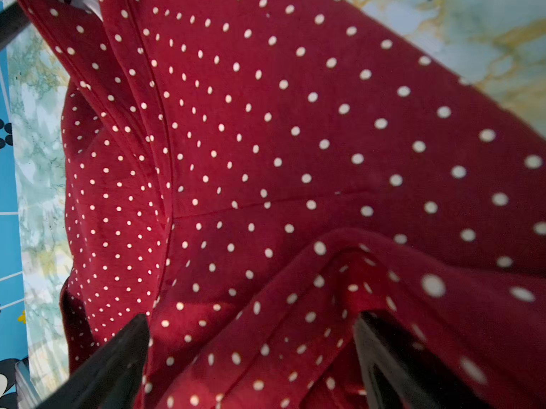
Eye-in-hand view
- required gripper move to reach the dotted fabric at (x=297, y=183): 2.4 centimetres to the right, 4.1 centimetres up, 3.9 centimetres forward
